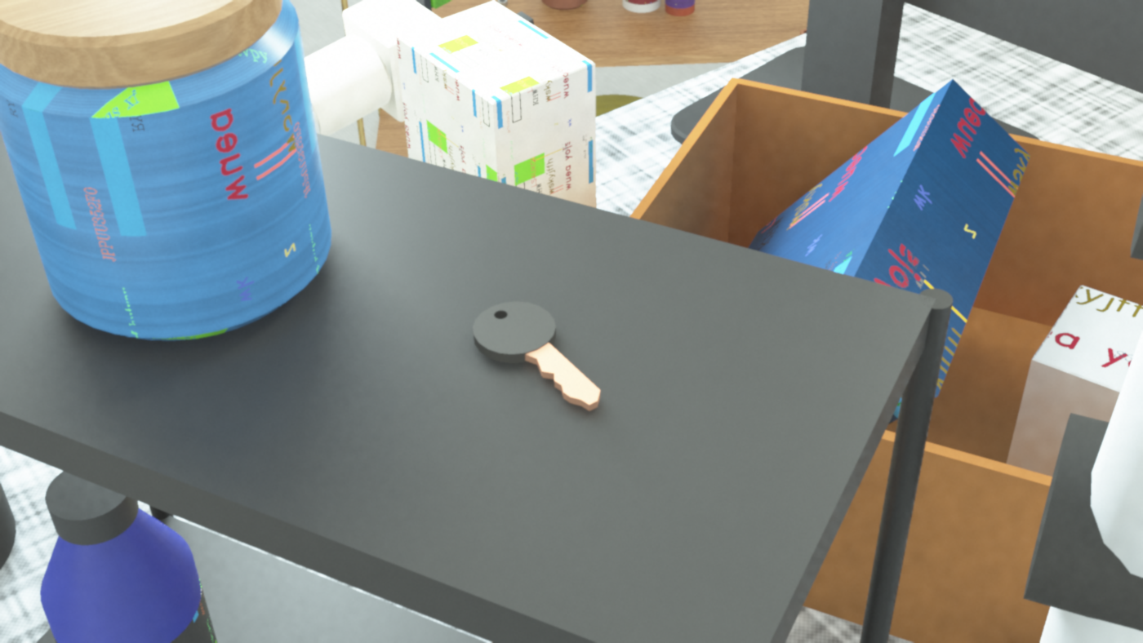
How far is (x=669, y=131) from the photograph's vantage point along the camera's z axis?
1.012m

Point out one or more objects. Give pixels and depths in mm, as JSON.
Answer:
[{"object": "key", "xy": [532, 344], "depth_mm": 407}]

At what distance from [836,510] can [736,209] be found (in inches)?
20.87

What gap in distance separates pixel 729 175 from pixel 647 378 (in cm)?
47.8

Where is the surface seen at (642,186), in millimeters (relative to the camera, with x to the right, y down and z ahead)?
(48, -91, 960)

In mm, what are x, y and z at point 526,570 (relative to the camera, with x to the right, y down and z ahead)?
(-11, 61, 347)

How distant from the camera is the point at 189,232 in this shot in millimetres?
388

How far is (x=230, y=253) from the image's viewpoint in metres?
0.398

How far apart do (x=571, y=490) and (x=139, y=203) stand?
137mm

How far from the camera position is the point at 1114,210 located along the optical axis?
0.773m

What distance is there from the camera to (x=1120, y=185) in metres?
0.762

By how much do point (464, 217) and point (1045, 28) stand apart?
1.658 ft

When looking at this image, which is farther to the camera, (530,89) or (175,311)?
(530,89)

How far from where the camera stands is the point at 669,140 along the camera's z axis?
1.003 metres

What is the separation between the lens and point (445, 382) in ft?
1.315

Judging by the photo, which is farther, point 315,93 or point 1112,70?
point 315,93

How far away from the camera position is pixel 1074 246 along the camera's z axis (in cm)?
79.6

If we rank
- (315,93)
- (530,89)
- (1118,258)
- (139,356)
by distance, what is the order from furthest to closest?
(315,93), (1118,258), (530,89), (139,356)
